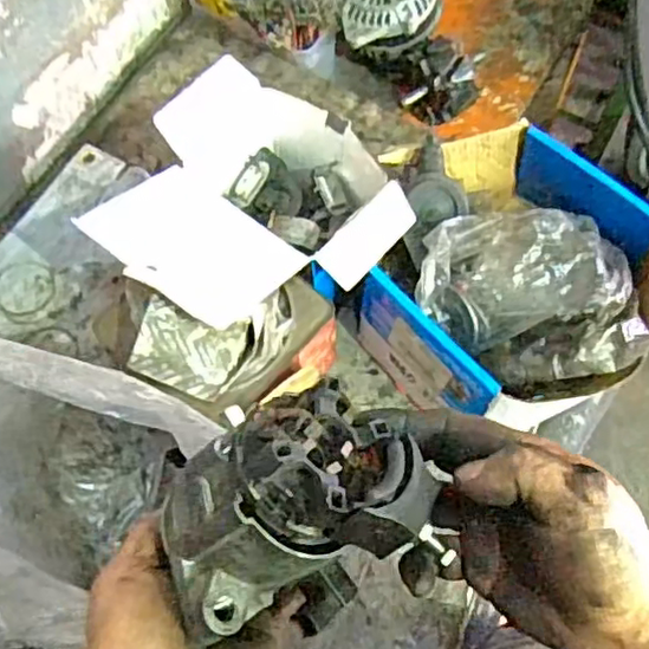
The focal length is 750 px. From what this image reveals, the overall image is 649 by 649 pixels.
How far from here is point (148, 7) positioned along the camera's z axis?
1031 millimetres

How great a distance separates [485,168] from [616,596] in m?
0.629

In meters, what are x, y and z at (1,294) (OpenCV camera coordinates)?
(-0.369, -0.033, 0.897)

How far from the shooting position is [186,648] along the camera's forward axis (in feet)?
1.109

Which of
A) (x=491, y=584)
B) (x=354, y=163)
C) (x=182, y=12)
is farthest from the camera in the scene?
(x=182, y=12)

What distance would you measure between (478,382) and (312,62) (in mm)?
558

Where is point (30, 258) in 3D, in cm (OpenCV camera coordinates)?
(-34.3, -7.6, 91.3)

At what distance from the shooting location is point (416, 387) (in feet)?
2.590

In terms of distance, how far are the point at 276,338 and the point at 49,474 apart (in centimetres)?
27.7

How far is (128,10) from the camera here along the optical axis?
1002mm

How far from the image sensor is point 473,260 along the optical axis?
0.742 m

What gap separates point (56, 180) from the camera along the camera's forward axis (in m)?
0.966

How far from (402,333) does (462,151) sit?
218 mm

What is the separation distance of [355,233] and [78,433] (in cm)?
36.3

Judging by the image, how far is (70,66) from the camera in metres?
0.966

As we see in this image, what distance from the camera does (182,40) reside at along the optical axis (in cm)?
104.0

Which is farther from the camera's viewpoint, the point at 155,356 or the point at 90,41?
the point at 90,41

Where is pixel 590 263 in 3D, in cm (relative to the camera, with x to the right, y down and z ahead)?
(25.0, -5.7, 69.1)

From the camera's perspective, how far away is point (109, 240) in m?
0.677

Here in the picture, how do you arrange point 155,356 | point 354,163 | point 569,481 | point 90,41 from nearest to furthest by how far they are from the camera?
1. point 569,481
2. point 155,356
3. point 354,163
4. point 90,41

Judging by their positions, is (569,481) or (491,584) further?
(491,584)

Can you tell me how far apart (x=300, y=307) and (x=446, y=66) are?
43.4cm

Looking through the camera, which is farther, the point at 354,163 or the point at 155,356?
the point at 354,163
